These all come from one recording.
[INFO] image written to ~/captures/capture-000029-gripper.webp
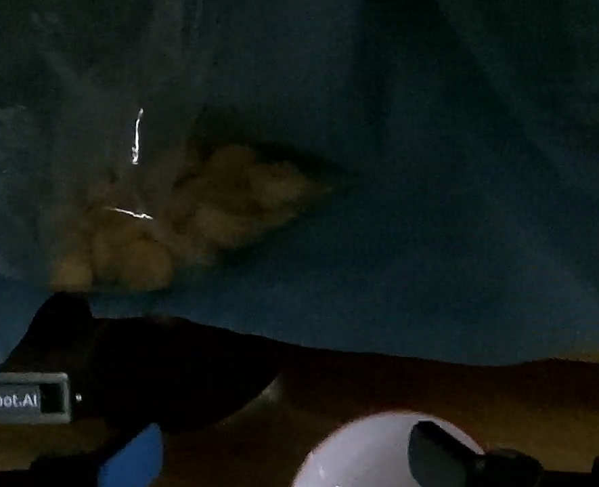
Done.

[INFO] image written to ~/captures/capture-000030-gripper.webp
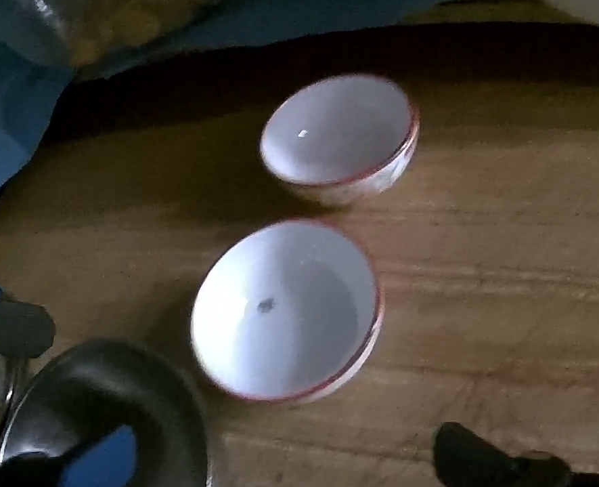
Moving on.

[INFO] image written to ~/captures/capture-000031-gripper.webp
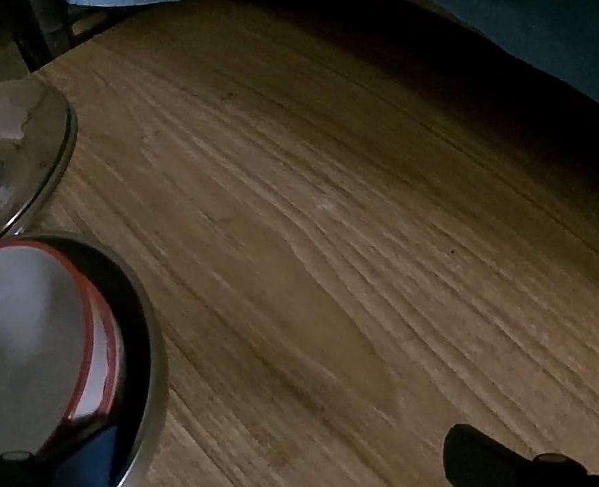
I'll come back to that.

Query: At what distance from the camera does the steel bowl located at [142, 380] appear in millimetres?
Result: 138
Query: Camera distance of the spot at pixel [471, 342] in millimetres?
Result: 189
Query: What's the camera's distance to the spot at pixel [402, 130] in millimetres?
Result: 266
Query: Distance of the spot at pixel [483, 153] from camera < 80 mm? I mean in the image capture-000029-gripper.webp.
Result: no
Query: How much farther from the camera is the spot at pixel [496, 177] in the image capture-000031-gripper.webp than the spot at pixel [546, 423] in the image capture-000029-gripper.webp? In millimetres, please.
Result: 40
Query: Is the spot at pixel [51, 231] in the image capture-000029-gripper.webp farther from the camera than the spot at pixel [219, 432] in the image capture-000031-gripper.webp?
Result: yes
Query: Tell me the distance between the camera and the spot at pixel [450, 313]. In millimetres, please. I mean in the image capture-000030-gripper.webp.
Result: 211
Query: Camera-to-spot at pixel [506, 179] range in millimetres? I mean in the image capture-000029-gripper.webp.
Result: 178
